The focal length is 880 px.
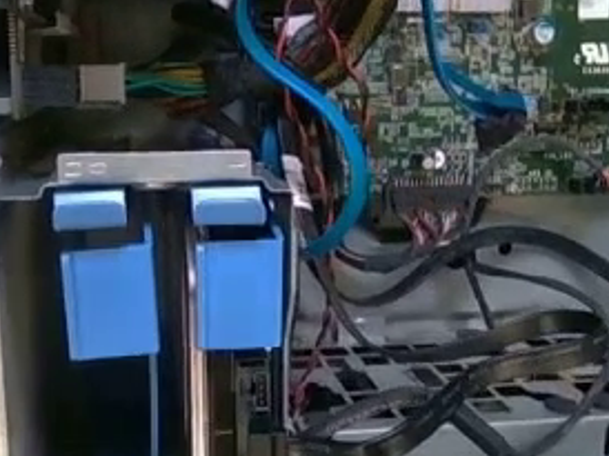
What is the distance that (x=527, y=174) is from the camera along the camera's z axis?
36.3 cm

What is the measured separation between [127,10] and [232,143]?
7.3 centimetres

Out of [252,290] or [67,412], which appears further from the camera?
[67,412]

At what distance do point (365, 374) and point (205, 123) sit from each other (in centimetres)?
11.2

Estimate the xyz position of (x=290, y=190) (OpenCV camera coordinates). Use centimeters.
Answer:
(-0.4, -0.9, 20.7)

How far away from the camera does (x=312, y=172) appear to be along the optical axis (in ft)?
0.991

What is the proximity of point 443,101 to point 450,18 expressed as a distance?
3.1 centimetres

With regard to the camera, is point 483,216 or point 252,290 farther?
point 483,216

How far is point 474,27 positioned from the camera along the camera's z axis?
34.6 centimetres

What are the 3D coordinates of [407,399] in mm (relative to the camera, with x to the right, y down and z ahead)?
(34, 57, 298)

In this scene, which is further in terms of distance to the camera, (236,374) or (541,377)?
(541,377)

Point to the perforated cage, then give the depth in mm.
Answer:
[574,441], 298 mm

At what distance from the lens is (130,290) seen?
0.660ft

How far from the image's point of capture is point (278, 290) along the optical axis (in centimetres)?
20.8

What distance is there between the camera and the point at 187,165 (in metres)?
0.199

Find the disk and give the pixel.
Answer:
(225, 441)

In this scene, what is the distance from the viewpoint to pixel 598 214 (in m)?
0.388

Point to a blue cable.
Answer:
[301,87]

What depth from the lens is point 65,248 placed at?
19.7cm

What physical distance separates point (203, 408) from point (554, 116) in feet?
0.688
